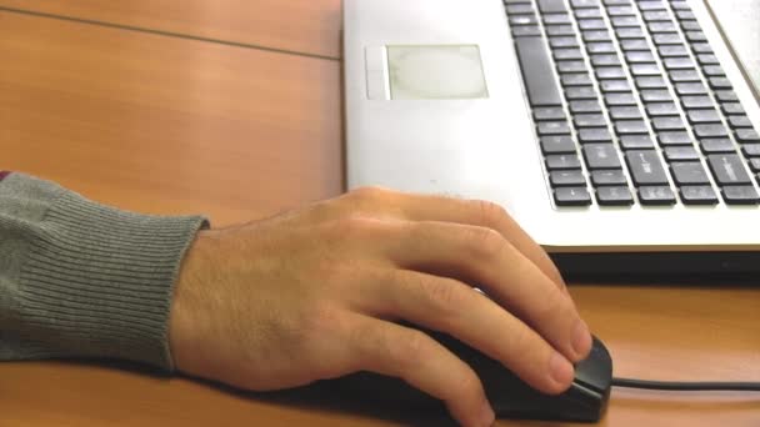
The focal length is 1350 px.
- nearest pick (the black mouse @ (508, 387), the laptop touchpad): the black mouse
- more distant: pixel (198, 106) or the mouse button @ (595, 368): pixel (198, 106)
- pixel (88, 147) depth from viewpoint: 67 cm
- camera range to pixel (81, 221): 59 cm
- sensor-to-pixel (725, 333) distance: 58 cm
